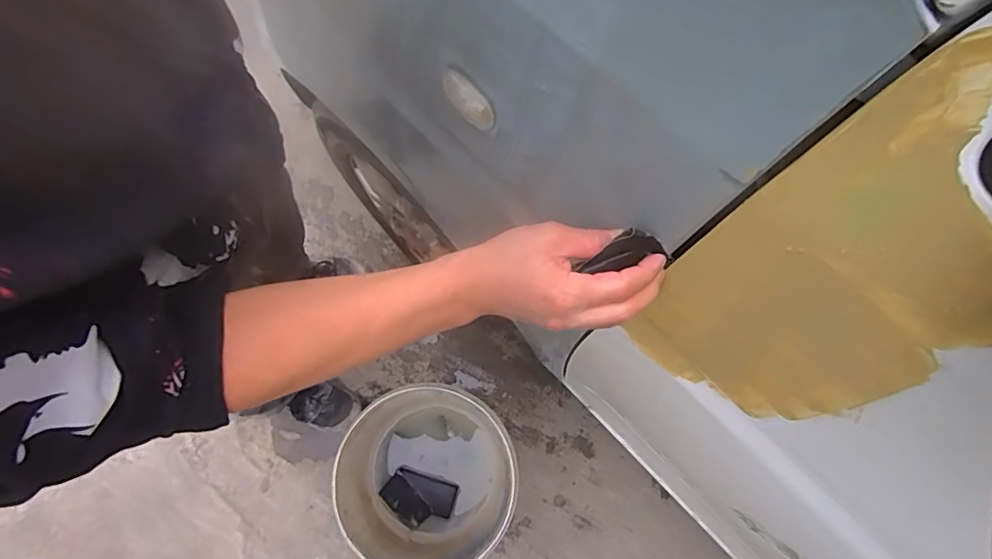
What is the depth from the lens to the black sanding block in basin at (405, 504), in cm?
111.8
